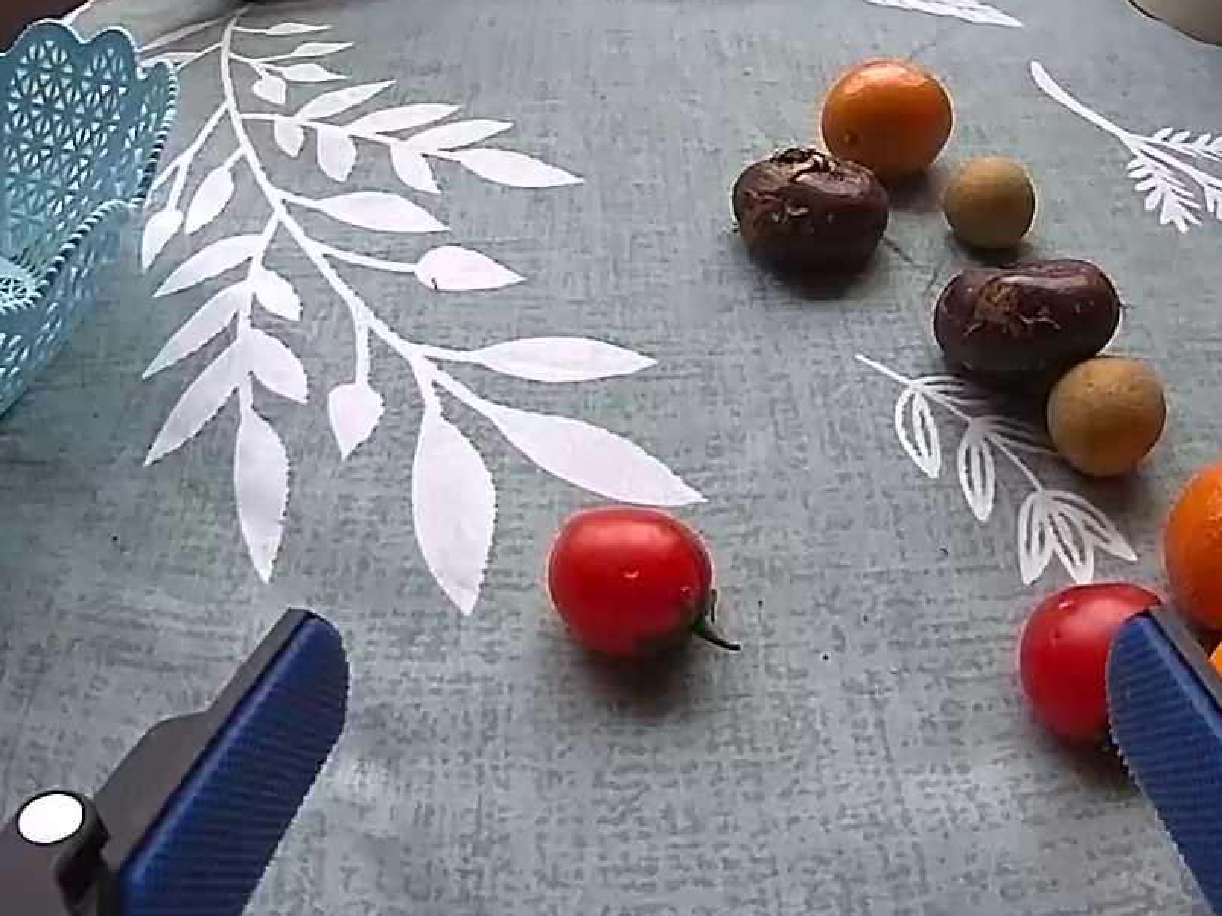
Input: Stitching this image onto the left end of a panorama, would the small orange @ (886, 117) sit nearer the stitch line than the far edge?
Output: yes
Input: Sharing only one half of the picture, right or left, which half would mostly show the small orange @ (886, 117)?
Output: right
